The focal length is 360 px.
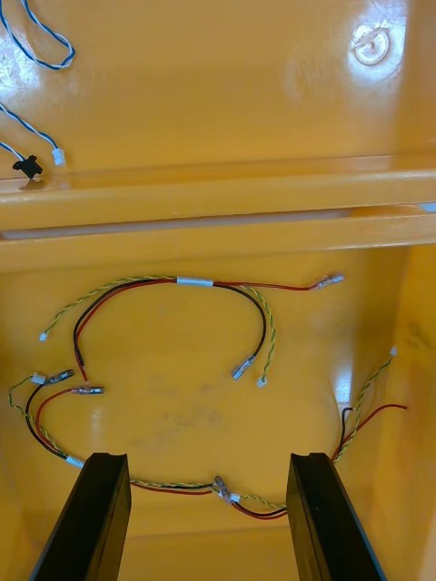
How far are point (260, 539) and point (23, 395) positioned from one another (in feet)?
0.777

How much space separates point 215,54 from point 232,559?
37.2 cm

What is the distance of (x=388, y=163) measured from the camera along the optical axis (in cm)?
19.7

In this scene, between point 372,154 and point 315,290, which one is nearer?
point 372,154

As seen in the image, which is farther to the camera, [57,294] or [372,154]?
[57,294]

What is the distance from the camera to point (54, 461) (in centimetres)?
28.0

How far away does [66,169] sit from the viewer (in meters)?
0.203

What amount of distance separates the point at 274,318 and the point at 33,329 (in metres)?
0.163

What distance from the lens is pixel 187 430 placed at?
274mm

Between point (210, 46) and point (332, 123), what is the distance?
0.259 feet

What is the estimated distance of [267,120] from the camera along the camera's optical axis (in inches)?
7.90

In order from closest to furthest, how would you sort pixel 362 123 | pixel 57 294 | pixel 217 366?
pixel 362 123, pixel 57 294, pixel 217 366

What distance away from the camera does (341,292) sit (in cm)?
24.0

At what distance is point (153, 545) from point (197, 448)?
0.114m

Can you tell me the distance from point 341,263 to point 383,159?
0.217 feet

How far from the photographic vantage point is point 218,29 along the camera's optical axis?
18.3 cm

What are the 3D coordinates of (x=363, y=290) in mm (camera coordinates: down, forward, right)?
(0, 240, 103)

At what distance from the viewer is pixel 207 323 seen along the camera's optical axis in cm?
24.3

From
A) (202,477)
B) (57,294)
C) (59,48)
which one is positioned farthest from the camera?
(202,477)

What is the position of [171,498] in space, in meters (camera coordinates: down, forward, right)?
(0.176, 0.299, -0.033)

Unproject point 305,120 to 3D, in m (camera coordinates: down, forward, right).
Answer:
(-0.096, 0.202, 0.054)

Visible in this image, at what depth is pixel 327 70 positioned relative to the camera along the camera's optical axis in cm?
19.3

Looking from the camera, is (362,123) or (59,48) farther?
(362,123)
